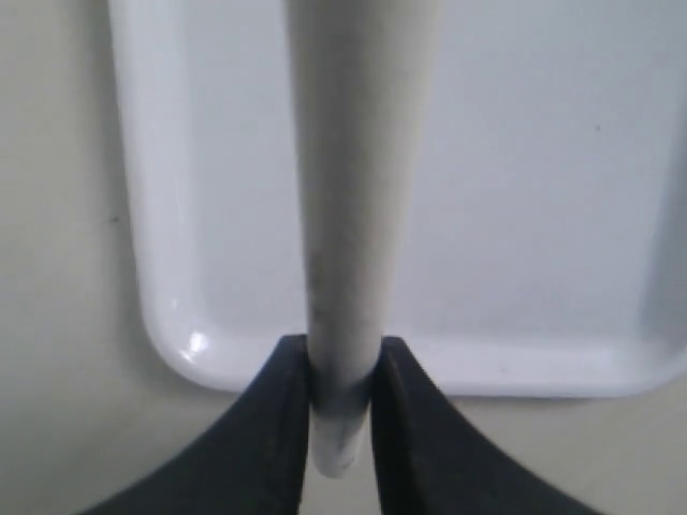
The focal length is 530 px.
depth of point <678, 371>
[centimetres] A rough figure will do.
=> about 19 centimetres
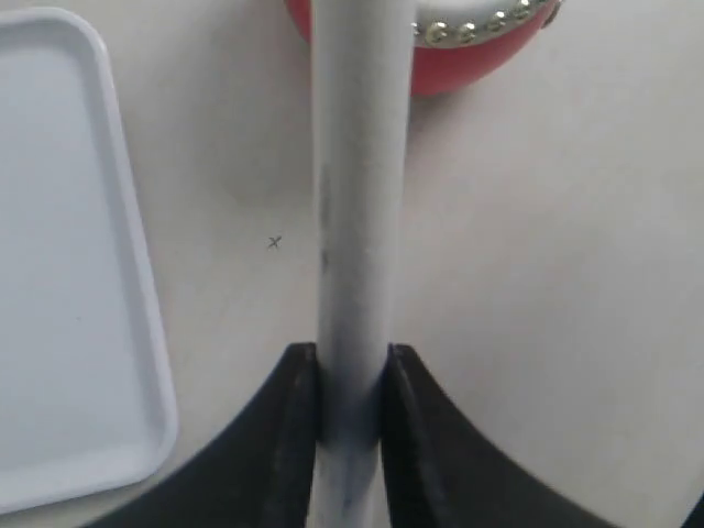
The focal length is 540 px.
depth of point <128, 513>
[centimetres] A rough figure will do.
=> about 6 centimetres
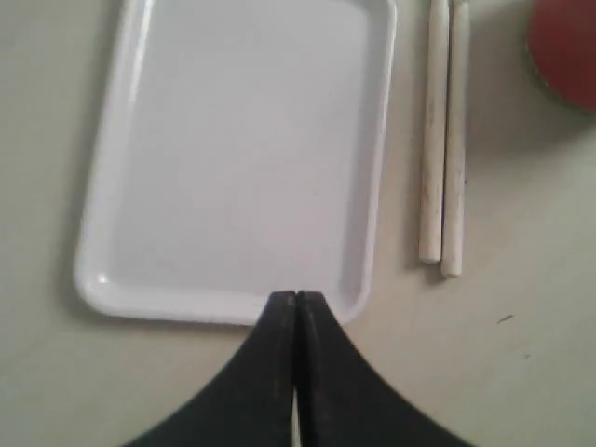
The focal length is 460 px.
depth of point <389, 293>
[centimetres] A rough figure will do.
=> about 34 centimetres
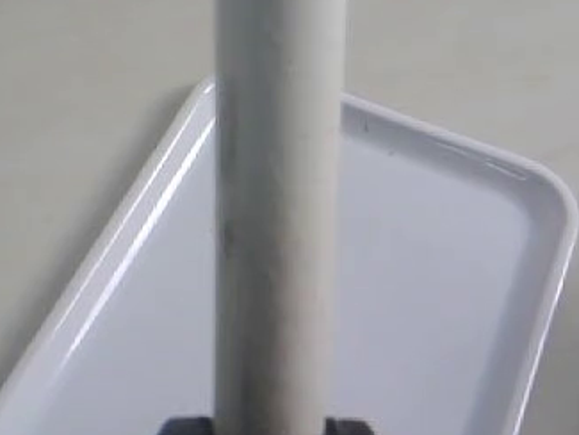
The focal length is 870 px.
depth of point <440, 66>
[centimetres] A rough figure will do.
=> about 47 centimetres
